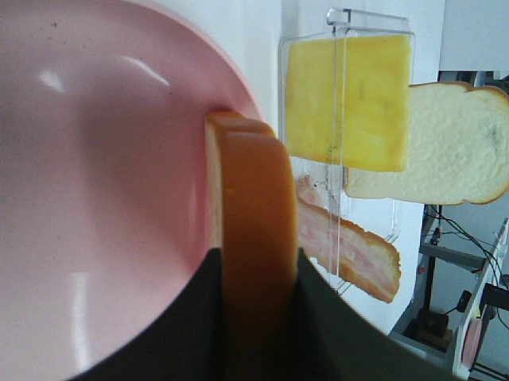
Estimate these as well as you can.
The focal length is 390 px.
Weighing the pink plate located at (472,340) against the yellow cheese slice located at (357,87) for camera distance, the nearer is the yellow cheese slice.
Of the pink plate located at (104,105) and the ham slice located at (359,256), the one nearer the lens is the pink plate.
